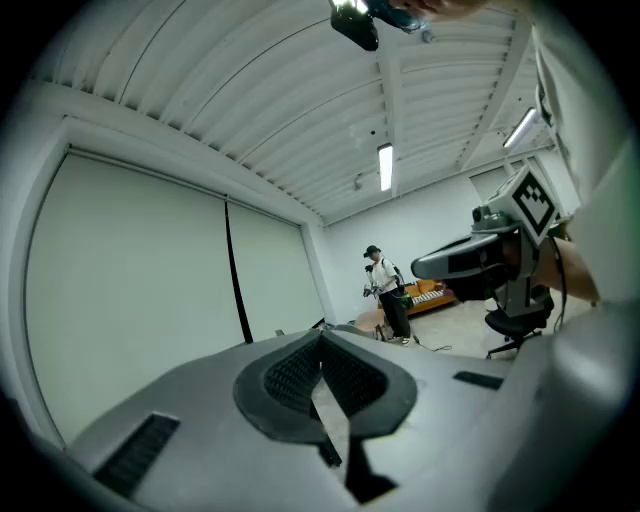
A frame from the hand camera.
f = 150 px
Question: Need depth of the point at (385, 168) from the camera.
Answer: 78.0 inches

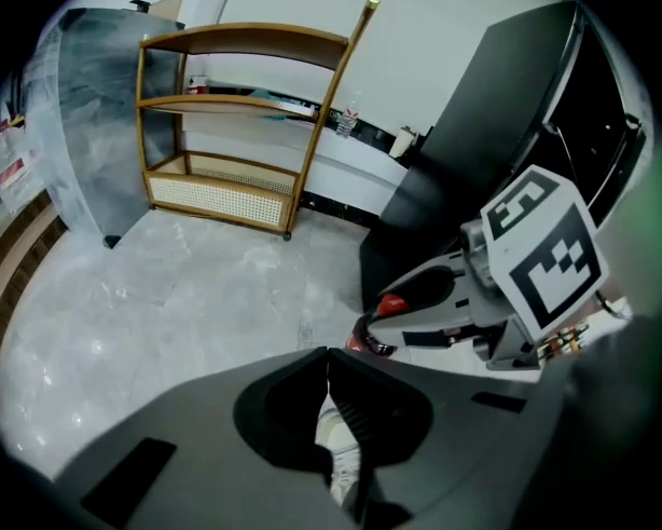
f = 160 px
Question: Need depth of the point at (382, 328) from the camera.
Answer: 5.5 inches

